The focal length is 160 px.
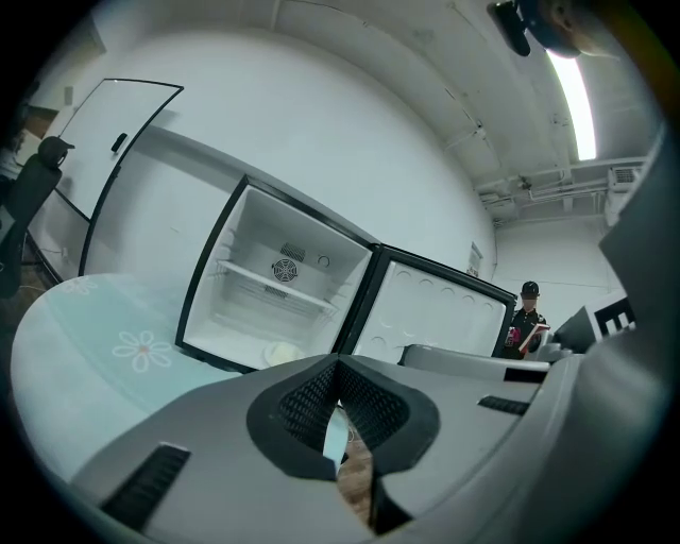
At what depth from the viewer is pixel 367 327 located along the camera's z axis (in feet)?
1.23

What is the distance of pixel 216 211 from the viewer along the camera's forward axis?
29.43 inches

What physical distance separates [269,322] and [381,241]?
0.83m

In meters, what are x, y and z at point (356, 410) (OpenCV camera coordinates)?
(0.010, 0.082, 0.077)

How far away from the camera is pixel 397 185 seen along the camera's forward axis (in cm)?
107.6

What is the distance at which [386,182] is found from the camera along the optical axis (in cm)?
103.1

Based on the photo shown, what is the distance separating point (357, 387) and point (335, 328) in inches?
14.31

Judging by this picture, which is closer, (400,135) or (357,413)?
(357,413)

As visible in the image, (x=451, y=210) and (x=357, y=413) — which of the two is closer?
(x=357, y=413)

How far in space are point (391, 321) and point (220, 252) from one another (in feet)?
1.46

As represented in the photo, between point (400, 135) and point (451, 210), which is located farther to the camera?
point (451, 210)

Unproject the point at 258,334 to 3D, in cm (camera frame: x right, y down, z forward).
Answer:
(-28.8, 21.9, 51.2)

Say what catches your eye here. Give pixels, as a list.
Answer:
- wire shelf (278, 288)

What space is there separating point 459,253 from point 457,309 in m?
1.53

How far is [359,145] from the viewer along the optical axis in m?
0.93

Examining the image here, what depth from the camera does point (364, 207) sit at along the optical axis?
976 millimetres

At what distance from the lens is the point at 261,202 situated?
0.36m

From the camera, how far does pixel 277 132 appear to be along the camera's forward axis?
72.1 centimetres
